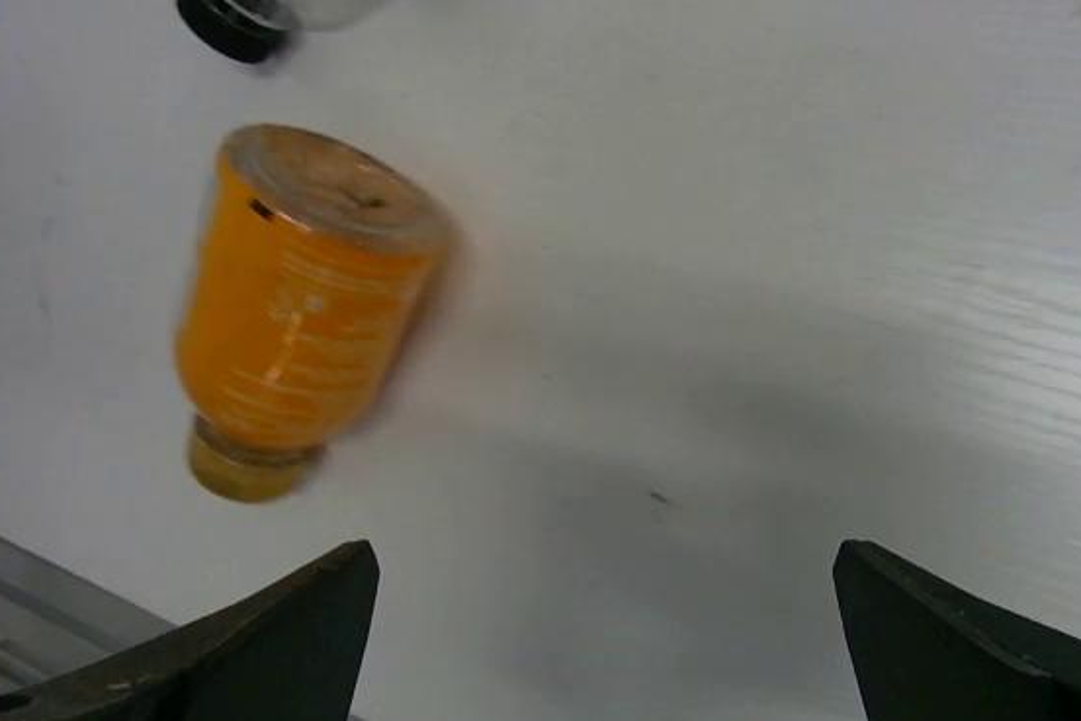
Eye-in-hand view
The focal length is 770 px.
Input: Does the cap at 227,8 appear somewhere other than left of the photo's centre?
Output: No
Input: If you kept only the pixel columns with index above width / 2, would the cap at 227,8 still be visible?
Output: No
